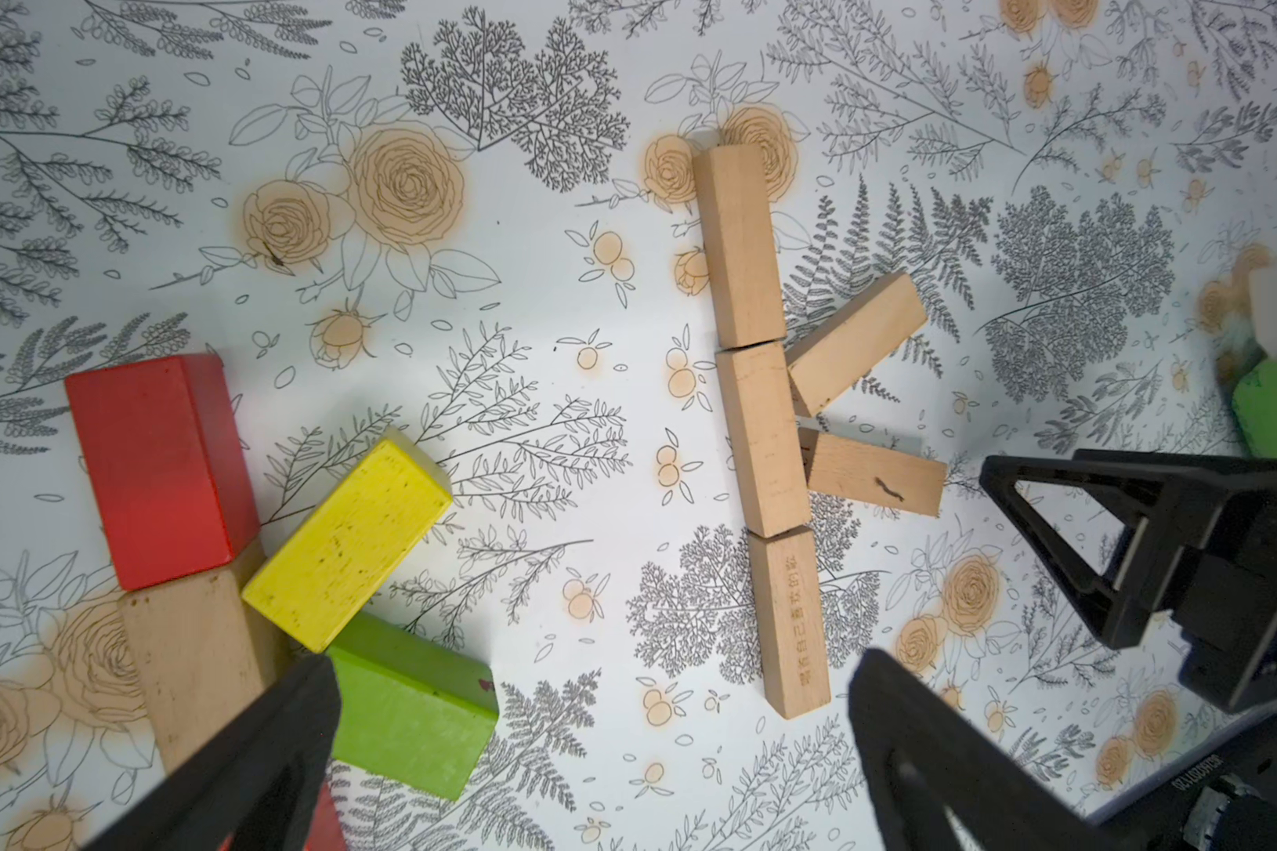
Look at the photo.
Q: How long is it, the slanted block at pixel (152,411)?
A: around 5.7 centimetres
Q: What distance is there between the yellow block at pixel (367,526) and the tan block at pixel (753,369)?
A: 15.3 centimetres or so.
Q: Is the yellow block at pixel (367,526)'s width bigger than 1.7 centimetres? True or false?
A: True.
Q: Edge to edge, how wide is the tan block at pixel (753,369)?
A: I'd put it at 2.7 centimetres.
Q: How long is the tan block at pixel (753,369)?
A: It measures roughly 7.6 centimetres.
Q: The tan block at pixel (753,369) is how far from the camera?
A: It's 21.7 centimetres away.
